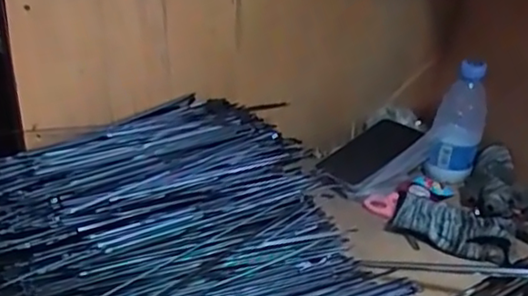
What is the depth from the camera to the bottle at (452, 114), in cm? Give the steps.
Opposite edges: (477, 60), (440, 181)
Physical span across the line of sight ≈ 15.9 cm
Apparent span = √((477 − 440)² + (181 − 60)²) = 127 px
Focal length ≈ 610 px
Distance from the camera = focal length × physical span / apparent span = 610 × 15.9 / 127 = 76.4 cm
